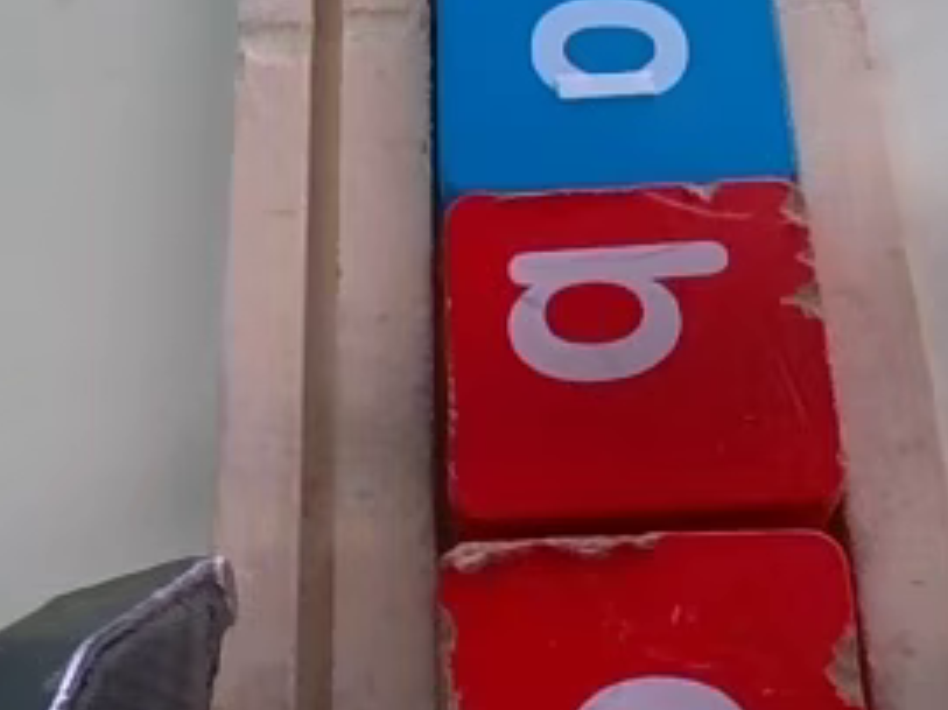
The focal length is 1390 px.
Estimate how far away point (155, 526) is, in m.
0.12
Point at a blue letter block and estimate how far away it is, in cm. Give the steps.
Position in the image: (606, 47)
Opposite edges: (439, 64), (778, 45)
Span in pixels = sqrt((778 - 439)**2 + (64 - 45)**2) = 340 px
Physical span ~ 3.2 cm
Distance from the camera = focal length * physical span / span in pixels = 1390 * 3.2 / 340 = 13.1 cm
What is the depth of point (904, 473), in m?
0.12
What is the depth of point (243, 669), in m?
0.11
